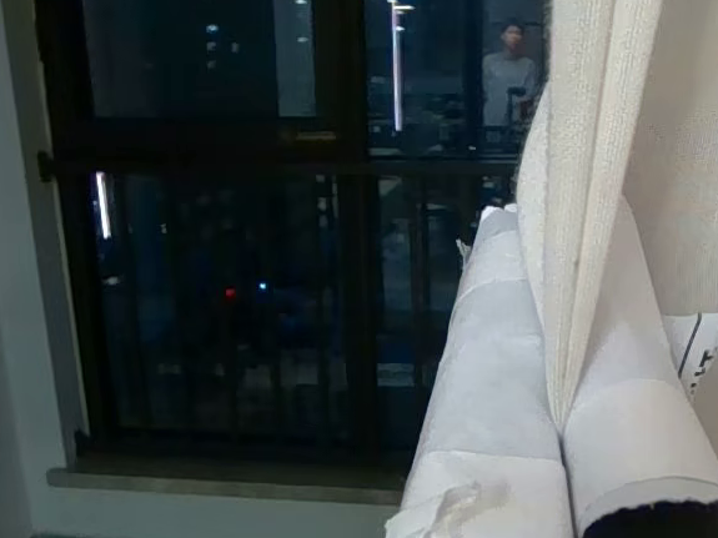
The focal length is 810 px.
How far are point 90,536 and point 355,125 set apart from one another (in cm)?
130.6

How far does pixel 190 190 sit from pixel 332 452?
774 mm

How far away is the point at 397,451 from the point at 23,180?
1.130 m

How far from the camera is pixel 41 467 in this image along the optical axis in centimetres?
222.4

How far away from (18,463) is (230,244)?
2.546ft

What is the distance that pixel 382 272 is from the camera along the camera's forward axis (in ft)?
6.600

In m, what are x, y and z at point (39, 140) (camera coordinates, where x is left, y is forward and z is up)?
(0.746, 2.054, 0.303)

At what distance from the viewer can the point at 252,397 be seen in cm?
220.2

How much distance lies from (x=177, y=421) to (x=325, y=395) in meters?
0.426

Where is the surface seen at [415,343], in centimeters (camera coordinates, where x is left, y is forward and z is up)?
(-14.7, 204.2, -19.2)

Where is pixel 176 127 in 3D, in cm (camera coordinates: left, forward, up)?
(42.8, 203.8, 33.7)

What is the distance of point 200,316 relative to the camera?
7.107 feet

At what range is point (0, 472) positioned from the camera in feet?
6.954

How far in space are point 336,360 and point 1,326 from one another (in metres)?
0.808

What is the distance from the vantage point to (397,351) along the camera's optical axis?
2063mm

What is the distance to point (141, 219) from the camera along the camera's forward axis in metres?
2.126

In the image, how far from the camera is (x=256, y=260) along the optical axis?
2.083 meters

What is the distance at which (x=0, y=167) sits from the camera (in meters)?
2.025
